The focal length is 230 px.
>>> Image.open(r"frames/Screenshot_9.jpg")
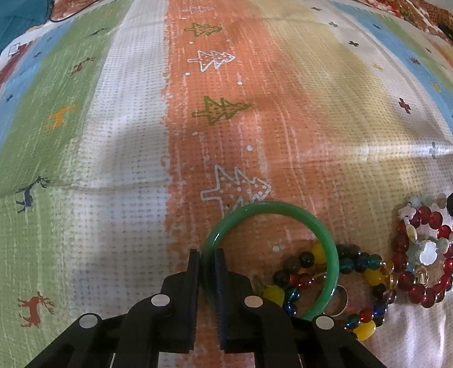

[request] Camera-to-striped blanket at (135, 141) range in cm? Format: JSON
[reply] {"value_cm": 14.7}
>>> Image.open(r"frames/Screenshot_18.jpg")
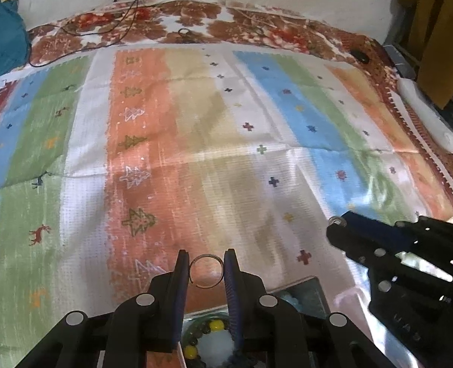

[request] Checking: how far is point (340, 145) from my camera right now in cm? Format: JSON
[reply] {"value_cm": 41.9}
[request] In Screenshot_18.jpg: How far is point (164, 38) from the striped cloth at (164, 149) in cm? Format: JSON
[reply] {"value_cm": 45.8}
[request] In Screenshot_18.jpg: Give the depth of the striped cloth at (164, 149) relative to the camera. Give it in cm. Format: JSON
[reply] {"value_cm": 32.8}
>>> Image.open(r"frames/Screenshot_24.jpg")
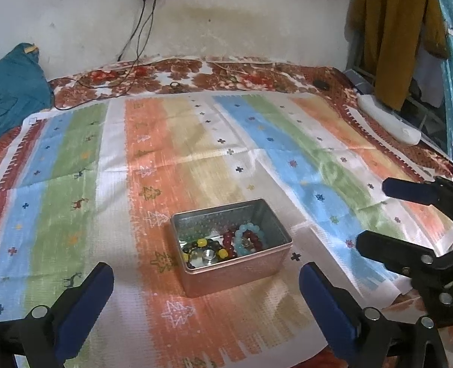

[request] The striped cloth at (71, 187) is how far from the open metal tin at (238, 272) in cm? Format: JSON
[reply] {"value_cm": 36.2}
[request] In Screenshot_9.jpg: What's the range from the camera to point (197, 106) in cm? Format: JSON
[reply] {"value_cm": 16.3}
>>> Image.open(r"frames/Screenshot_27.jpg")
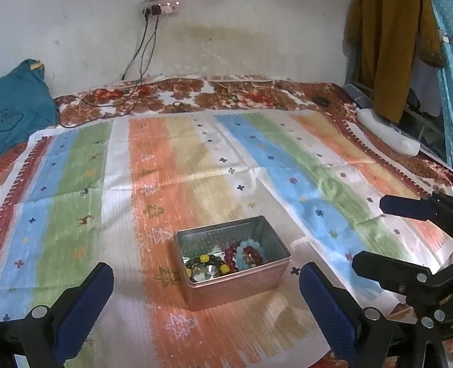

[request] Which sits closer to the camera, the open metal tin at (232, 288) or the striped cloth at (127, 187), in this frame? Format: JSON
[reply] {"value": "open metal tin"}
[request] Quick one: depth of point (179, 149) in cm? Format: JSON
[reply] {"value_cm": 61.6}
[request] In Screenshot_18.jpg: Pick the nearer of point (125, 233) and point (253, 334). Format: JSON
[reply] {"value": "point (253, 334)"}
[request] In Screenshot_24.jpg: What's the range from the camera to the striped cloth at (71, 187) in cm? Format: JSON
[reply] {"value_cm": 38.5}
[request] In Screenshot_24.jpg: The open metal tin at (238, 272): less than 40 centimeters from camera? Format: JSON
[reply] {"value": true}
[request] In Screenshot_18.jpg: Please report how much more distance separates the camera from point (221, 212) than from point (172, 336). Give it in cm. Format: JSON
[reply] {"value_cm": 23.2}
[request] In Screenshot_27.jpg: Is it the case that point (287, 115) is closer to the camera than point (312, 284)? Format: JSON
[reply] {"value": false}
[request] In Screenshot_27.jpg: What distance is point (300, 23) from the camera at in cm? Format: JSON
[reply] {"value_cm": 103.0}
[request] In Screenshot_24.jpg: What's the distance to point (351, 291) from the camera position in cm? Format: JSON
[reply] {"value_cm": 27.4}
